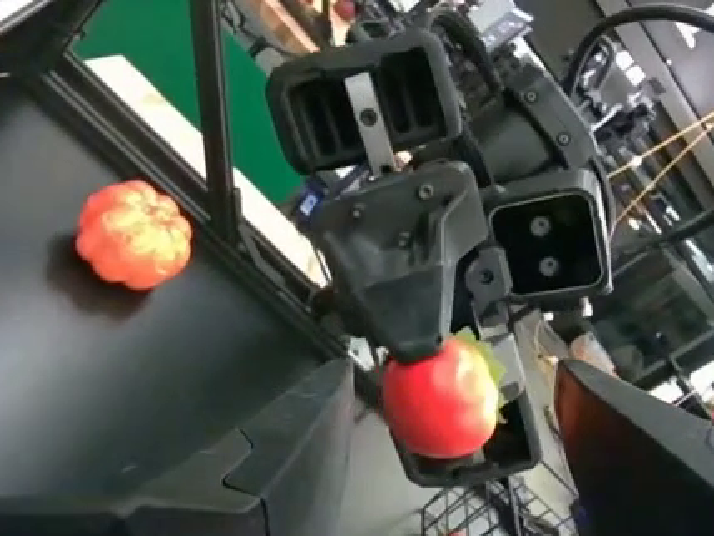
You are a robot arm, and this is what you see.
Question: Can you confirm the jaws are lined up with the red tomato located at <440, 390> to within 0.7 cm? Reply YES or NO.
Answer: NO

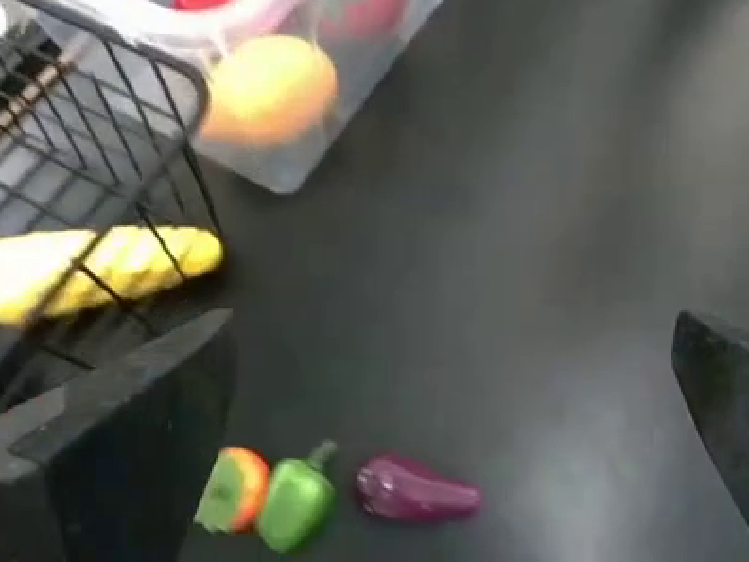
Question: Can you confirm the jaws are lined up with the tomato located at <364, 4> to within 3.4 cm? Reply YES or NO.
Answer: NO

